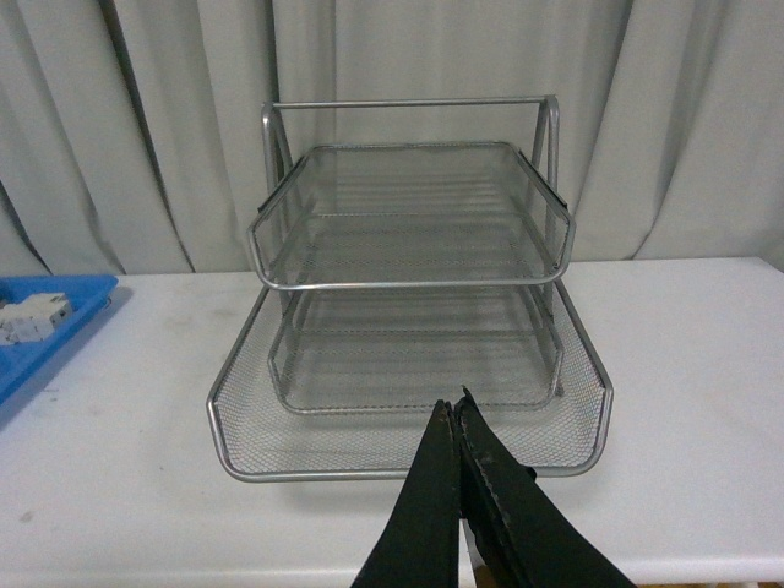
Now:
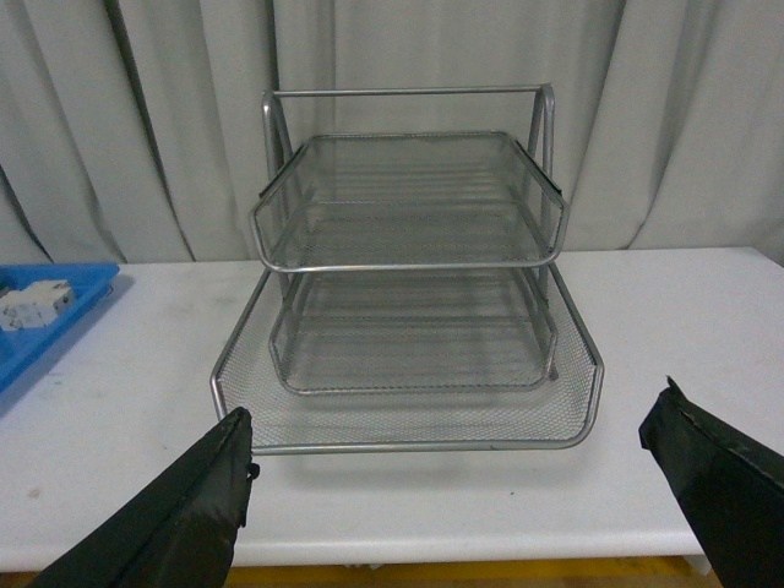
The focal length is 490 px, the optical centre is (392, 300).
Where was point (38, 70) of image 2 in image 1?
[36, 82]
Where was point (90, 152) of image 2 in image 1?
[88, 164]
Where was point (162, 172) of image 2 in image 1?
[161, 183]
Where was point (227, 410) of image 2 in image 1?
[223, 435]
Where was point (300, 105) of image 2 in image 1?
[301, 116]
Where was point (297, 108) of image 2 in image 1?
[297, 118]
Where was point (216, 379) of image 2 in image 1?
[213, 402]
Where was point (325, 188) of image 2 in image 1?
[326, 199]
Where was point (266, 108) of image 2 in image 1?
[265, 120]
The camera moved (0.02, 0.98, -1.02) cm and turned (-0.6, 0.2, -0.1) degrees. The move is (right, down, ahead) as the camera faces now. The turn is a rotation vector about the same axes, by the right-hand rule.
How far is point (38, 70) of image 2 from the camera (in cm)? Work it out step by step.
In image 1: (36, 82)
Lens distortion: small
Corrected for the turn = (36, 82) rotated by (0.6, -0.2, 0.1) degrees = (32, 75)
Shift in x = 32 - 38 = -6 px, too small to triangulate
Estimated depth ~ 57.0 cm
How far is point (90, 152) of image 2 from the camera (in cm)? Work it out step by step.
In image 1: (88, 164)
Lens distortion: small
Corrected for the turn = (88, 164) rotated by (0.6, -0.2, 0.1) degrees = (85, 158)
Shift in y = 158 - 152 = 6 px, too small to triangulate
Estimated depth ~ 62.2 cm
